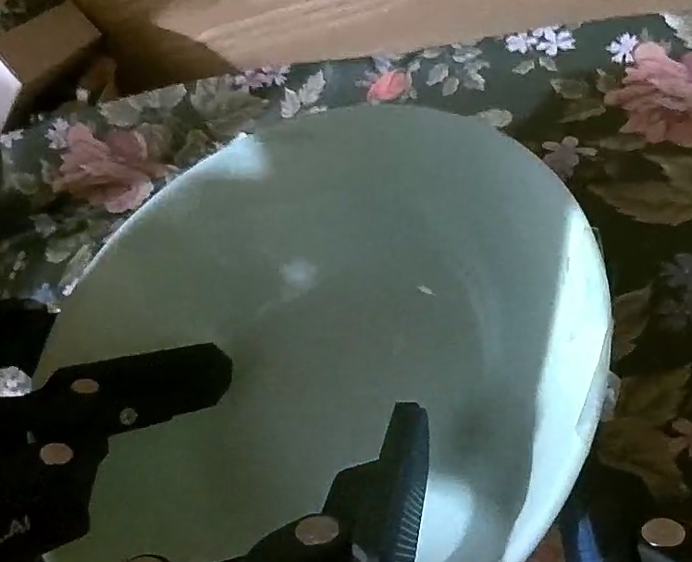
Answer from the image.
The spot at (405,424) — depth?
roughly 0.107 m
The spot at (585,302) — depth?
roughly 0.098 m
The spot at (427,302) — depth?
roughly 0.157 m
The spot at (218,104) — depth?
roughly 0.266 m
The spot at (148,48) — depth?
roughly 0.299 m
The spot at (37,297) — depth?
roughly 0.262 m
